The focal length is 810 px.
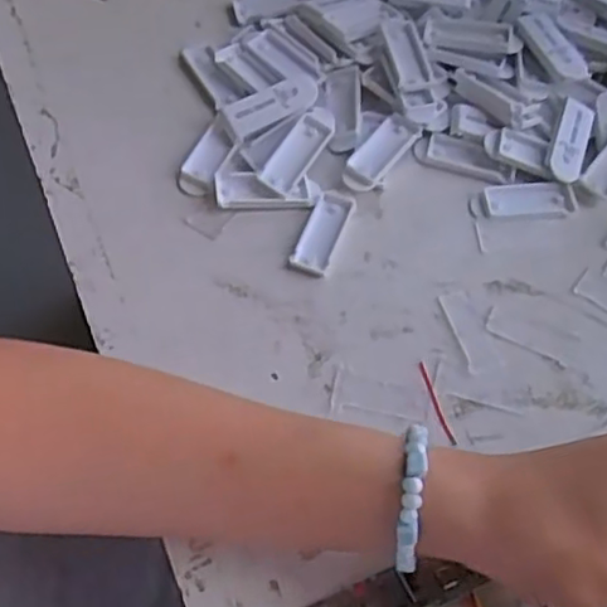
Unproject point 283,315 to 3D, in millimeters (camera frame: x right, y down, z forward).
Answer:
(-10, 6, 425)

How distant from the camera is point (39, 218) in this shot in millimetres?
1980

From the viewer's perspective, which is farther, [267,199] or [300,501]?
[267,199]

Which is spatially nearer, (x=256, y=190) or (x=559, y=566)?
(x=559, y=566)

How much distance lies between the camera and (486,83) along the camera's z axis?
1.617ft

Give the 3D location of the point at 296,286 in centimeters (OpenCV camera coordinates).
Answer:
(-0.4, -0.9, 43.4)

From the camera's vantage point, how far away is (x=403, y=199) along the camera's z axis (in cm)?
46.8

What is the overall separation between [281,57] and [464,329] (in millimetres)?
206

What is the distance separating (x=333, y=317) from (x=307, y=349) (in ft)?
0.077

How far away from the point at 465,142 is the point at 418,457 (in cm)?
24.1

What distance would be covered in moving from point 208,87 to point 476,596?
323 mm

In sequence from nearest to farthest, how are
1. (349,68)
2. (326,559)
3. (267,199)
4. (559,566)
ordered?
(559,566) < (326,559) < (267,199) < (349,68)

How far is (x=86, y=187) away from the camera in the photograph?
46.2 centimetres

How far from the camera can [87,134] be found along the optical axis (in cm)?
48.1

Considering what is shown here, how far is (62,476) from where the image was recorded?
308 mm

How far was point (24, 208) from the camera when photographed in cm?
197.3

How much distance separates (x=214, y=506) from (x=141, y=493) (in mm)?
29

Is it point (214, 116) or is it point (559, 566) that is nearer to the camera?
point (559, 566)

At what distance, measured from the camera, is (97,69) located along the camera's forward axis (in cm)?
50.7

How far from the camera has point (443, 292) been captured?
43.6 centimetres

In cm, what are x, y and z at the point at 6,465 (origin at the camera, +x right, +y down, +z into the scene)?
(-11.2, 6.1, 30.3)

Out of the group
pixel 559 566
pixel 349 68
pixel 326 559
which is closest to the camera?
pixel 559 566

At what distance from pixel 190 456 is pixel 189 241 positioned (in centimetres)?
16.5
